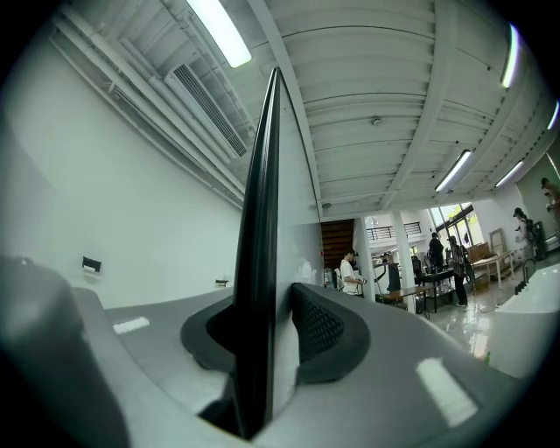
Query: Going by depth from the camera, is point (383, 213) the nearer one relative to point (227, 227)?
(1) Yes
(2) No
Result: (2)
Query: Going by depth from the camera, is point (347, 151) the nearer one relative to point (365, 255)?
(1) No
(2) Yes
Result: (2)
Query: Going by depth from the camera, is point (238, 111) the nearer one relative to point (234, 233)?
(1) No
(2) Yes
Result: (2)
Query: Find the distance between point (249, 155) and the camera.
(1) 11.5 feet
(2) 2.8 feet
(3) 5.6 feet
(4) 23.4 feet
Result: (3)
